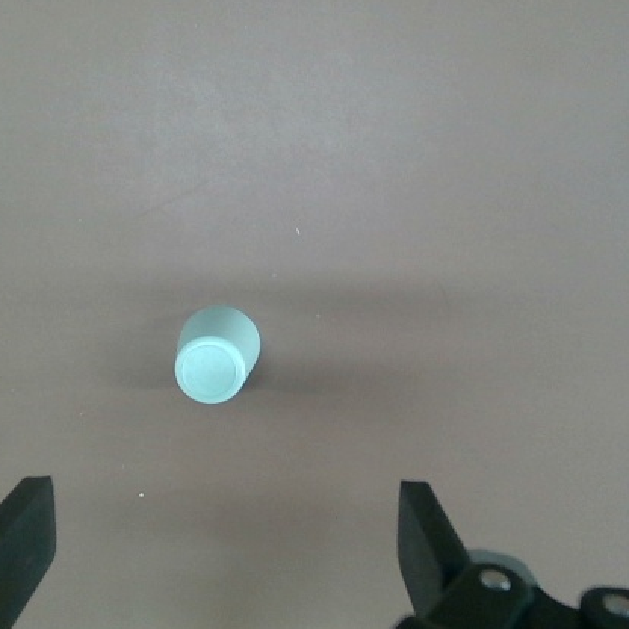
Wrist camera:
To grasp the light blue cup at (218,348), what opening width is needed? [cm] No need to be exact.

Maybe 6 centimeters.

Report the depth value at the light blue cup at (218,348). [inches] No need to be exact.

18 inches.

